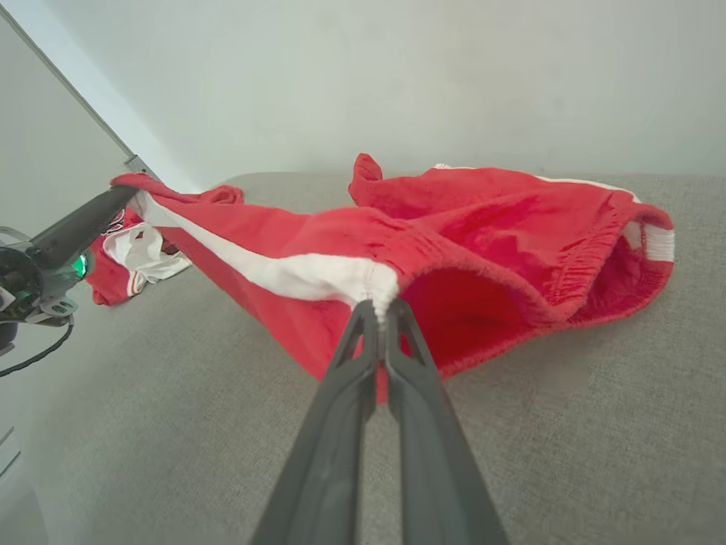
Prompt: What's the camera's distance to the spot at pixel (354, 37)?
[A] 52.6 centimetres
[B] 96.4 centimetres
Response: A

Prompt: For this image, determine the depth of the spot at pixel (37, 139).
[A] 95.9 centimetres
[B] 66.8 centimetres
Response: A

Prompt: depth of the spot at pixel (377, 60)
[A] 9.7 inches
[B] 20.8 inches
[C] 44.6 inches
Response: B

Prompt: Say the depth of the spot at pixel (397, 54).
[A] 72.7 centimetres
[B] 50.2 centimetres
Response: B

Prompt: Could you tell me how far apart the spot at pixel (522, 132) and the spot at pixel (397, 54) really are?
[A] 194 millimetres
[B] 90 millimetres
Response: A

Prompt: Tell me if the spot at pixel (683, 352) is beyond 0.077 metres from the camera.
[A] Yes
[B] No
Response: A

